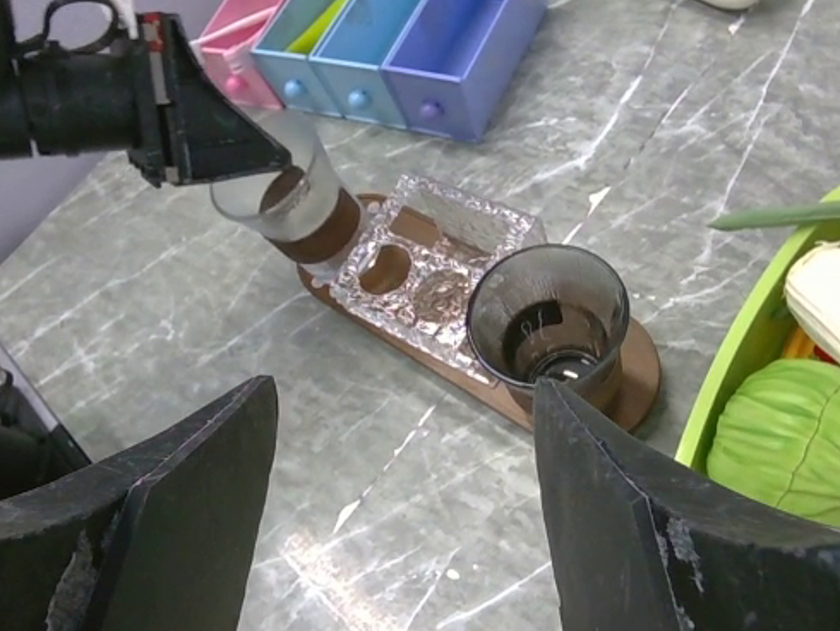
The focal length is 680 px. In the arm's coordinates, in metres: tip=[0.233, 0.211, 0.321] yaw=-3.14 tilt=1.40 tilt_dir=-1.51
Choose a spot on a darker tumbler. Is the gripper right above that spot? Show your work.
Darker tumbler: pixel (547, 314)
Going straight down, the gripper lands at: (586, 579)
Gap right in the picture ≈ 0.004 m
Gap up in the picture ≈ 0.134 m
Picture right, in the arm's axes = (cos(yaw), sin(yaw)) = (cos(-3.14), sin(-3.14)) = (-1.000, -0.002)
Picture up, in the arm's axes = (-sin(yaw), cos(yaw)) = (0.002, -1.000)
Move = gap right × picture right + gap up × picture up = 0.004 × (-1.000, -0.002) + 0.134 × (0.002, -1.000) = (-0.004, -0.134) m
New position = tip + move = (0.233, 0.211) + (-0.004, -0.134) = (0.229, 0.077) m
Length of the move = √((-0.004)² + (-0.134)²) = 0.134 m
Lined up (within 0.02 m)? 0.134 ≥ 0.02, so no
